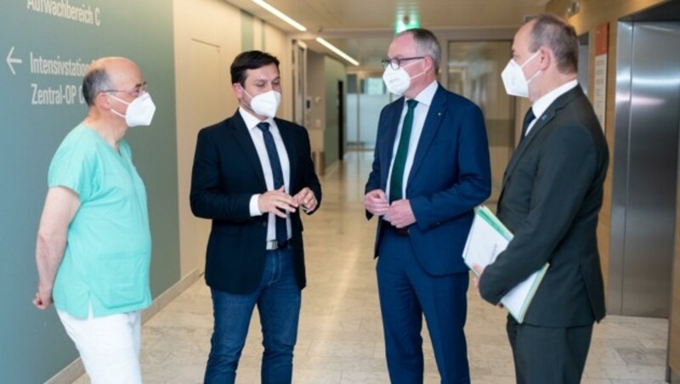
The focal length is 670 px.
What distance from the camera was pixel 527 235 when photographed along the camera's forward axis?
6.66 ft

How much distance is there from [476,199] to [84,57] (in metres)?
2.63

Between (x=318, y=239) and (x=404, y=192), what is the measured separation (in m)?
5.31

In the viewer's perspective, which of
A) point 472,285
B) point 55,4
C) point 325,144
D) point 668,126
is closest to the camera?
point 55,4

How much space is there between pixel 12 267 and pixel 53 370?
74 centimetres

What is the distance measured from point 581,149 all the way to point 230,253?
147 cm

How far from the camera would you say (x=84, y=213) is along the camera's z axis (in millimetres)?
2266

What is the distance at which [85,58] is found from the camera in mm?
4082

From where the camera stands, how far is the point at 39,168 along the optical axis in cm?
356

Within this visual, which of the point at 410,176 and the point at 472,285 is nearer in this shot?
the point at 410,176

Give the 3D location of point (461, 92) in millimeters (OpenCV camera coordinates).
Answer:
(1973, -1615, 10883)

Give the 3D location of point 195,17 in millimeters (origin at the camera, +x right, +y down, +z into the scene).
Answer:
(-1366, -1656, 6379)

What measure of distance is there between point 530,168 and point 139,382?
1544mm

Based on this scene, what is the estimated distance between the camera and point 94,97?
7.78 ft

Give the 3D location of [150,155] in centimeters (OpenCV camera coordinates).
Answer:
(-145, -28, 514)

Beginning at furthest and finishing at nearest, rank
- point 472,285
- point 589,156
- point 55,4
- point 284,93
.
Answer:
point 284,93 → point 472,285 → point 55,4 → point 589,156

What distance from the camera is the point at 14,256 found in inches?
131

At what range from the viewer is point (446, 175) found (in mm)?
2805

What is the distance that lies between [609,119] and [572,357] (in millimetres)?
3385

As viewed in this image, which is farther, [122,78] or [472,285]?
[472,285]

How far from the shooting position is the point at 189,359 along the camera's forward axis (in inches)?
168

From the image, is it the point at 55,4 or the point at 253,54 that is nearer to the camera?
the point at 253,54

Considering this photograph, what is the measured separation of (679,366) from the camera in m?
3.71
